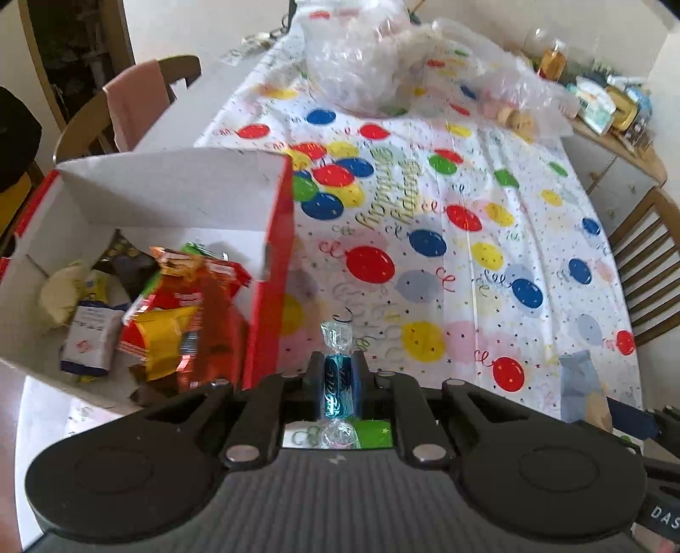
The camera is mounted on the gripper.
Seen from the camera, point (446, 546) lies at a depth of 3 cm.
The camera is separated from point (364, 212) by 36 cm.
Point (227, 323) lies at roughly 19 cm from the camera.
